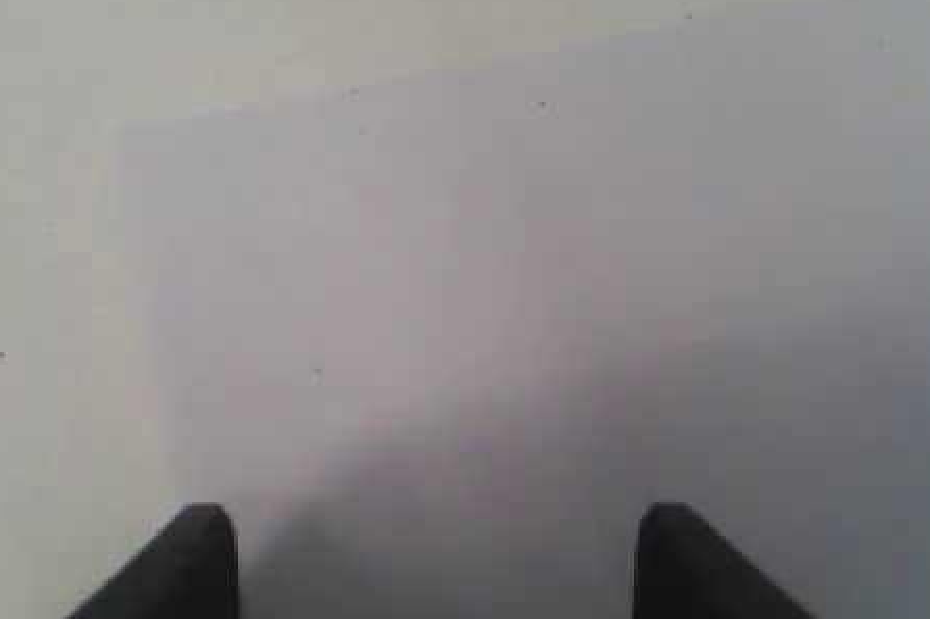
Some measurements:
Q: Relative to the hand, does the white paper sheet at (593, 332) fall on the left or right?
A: right
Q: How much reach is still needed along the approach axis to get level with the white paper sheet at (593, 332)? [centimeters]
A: 2.7 cm
